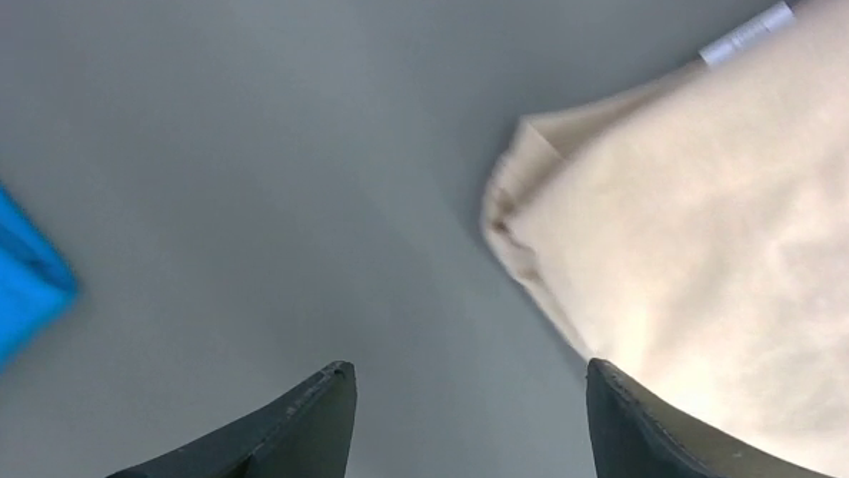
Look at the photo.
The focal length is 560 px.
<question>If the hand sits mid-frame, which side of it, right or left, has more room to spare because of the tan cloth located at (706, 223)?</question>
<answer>left</answer>
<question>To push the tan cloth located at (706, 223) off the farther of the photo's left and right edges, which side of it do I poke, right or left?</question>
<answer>right</answer>
